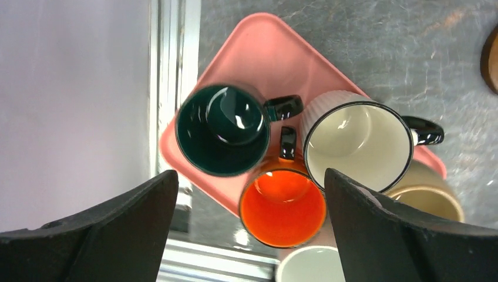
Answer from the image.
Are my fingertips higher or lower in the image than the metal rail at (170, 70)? The fingertips are lower in the image.
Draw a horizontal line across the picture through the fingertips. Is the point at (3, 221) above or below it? In the picture, the point at (3, 221) is below the fingertips.
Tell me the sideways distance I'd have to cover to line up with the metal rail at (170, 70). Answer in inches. 4.0 in left, roughly.
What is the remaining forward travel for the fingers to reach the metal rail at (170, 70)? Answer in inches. About 7.6 in.
